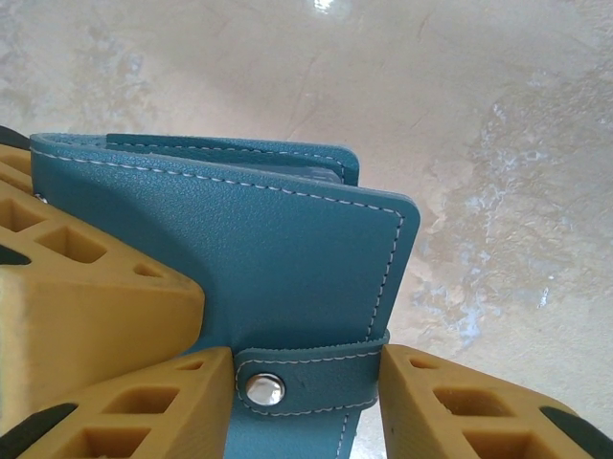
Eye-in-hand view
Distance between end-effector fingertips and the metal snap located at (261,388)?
0.013 m.
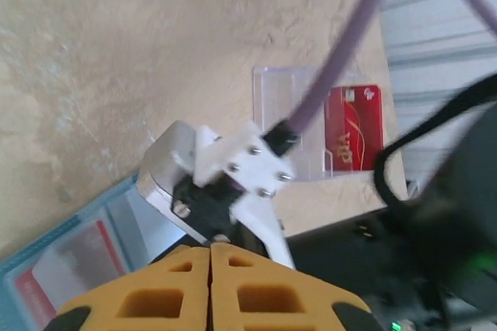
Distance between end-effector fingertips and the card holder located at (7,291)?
0.142 m.
